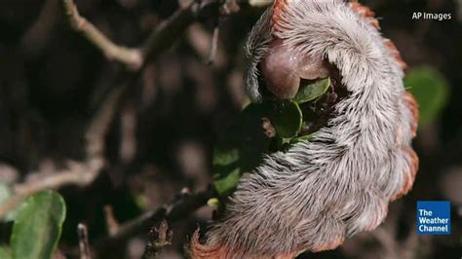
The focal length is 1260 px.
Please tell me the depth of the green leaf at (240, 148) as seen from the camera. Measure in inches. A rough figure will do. 4 inches
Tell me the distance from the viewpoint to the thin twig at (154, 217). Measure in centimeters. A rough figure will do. 12 centimeters
